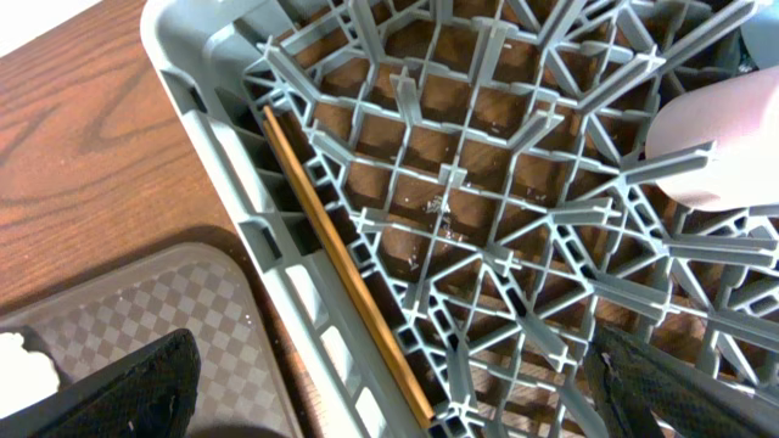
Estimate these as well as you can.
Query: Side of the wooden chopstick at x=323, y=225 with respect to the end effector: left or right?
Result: left
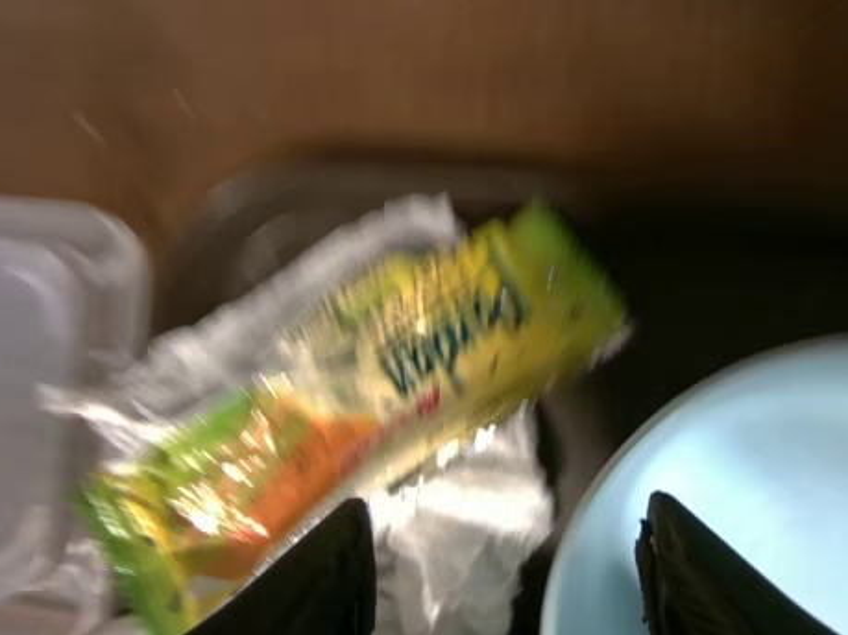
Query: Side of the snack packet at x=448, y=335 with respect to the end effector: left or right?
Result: left
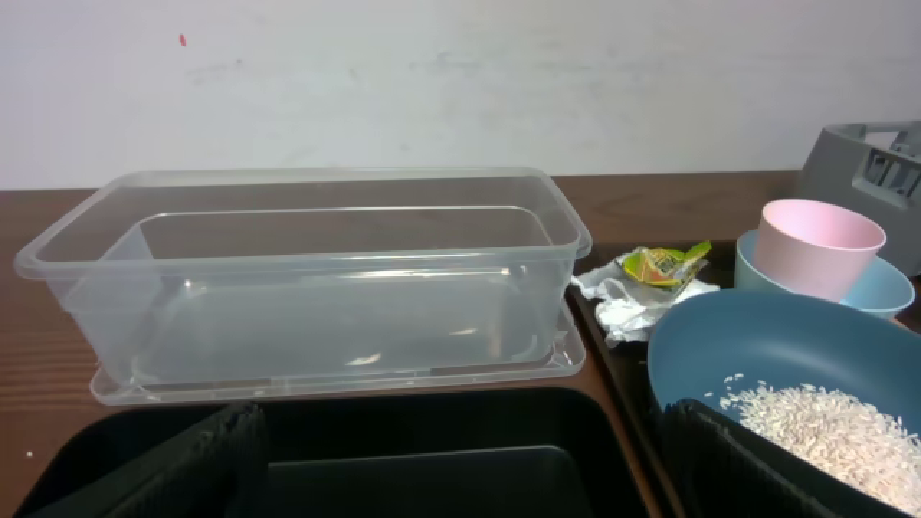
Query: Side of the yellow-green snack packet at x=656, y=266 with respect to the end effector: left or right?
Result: right
